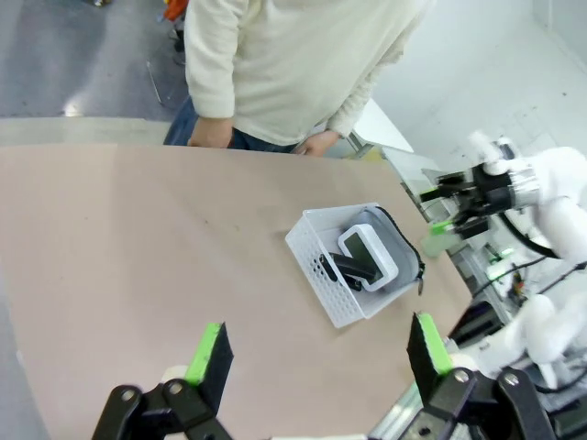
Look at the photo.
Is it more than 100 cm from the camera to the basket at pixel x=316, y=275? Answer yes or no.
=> No
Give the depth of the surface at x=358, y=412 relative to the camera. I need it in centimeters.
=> It's about 47.9 cm away.
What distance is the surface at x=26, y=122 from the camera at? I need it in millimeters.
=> Roughly 1241 mm from the viewpoint.
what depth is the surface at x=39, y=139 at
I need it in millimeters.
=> It's about 1260 mm away.
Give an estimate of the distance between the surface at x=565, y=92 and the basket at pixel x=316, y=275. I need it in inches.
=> Close to 120.6 in.
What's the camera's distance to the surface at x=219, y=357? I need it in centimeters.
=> It's roughly 12.2 cm from the lens.
